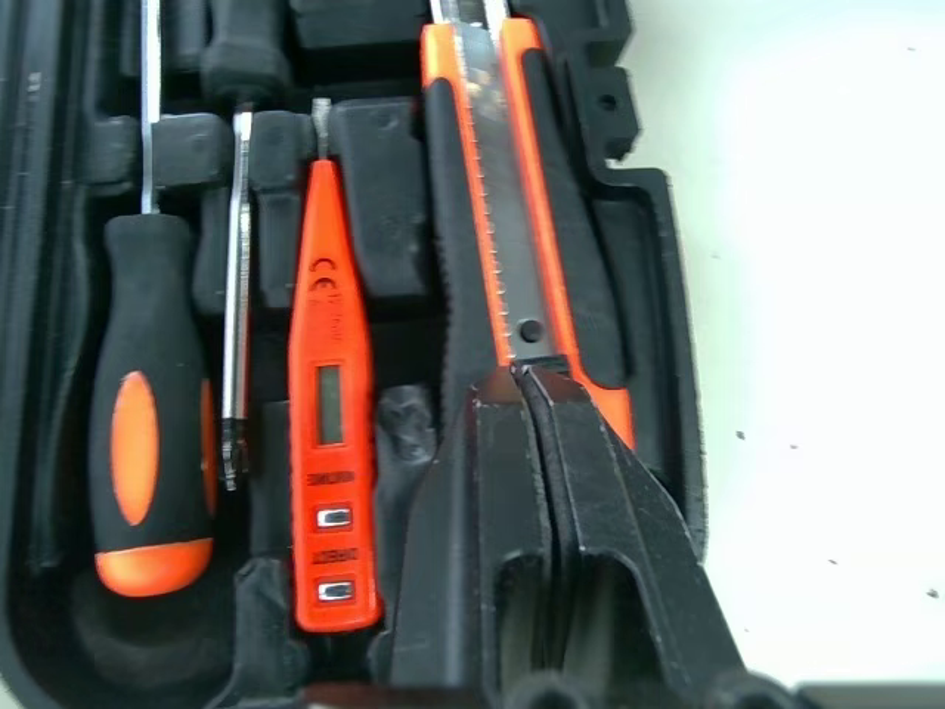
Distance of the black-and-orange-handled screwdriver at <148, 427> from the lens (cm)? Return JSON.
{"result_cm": 11.9}
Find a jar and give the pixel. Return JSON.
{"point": null}
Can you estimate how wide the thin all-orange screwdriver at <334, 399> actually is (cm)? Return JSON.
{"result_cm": 1.8}
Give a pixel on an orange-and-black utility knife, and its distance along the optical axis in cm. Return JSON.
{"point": [493, 192], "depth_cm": 13.1}
